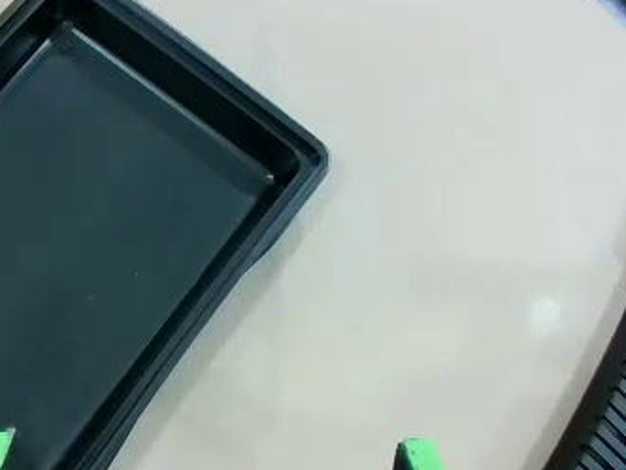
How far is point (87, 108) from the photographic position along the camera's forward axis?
0.263 m

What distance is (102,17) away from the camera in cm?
25.1

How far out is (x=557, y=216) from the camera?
1.075 ft

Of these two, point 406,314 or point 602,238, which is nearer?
point 406,314

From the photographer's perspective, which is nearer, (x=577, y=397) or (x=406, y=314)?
(x=406, y=314)

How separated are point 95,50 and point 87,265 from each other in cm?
9.3

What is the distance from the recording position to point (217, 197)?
0.895 ft

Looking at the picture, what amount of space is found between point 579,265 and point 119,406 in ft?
0.765

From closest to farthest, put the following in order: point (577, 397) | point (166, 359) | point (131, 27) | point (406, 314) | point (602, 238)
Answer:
point (166, 359) → point (131, 27) → point (406, 314) → point (577, 397) → point (602, 238)

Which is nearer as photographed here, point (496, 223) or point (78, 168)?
point (78, 168)

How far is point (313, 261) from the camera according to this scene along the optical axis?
0.925ft

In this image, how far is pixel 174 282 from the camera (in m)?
0.260

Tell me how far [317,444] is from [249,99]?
5.55 inches

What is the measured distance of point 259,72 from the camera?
0.291 m

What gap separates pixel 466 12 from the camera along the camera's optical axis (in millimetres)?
335

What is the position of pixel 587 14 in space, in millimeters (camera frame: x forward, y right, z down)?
(366, 167, -130)

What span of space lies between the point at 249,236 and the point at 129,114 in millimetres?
75

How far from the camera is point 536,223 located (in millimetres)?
323

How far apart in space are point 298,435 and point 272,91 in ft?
0.481

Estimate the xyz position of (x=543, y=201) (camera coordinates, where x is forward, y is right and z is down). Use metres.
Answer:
(0.327, 0.117, -0.017)

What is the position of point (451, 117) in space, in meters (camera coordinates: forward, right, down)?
(0.318, 0.068, -0.056)

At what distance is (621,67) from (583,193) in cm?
9.3

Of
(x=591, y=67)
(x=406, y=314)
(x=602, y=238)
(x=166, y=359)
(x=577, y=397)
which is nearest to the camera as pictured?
(x=166, y=359)
